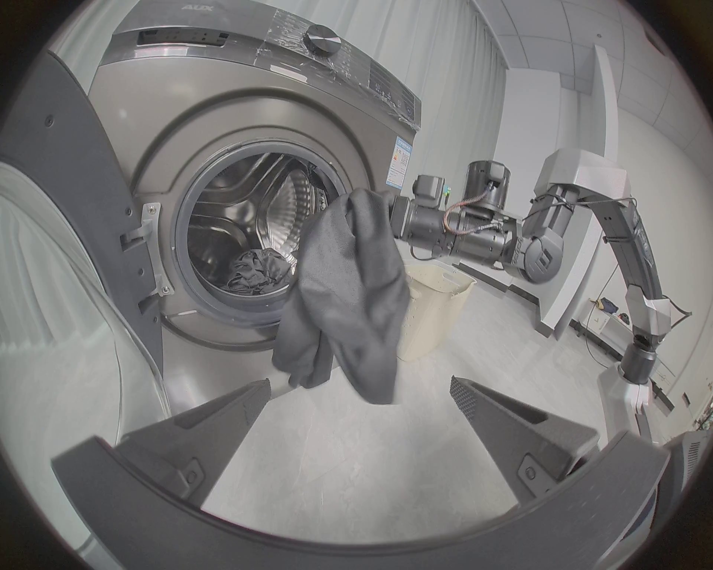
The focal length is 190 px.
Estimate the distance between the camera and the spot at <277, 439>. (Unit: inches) 15.6
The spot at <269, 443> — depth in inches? 15.0
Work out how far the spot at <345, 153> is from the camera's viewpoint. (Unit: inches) 12.2
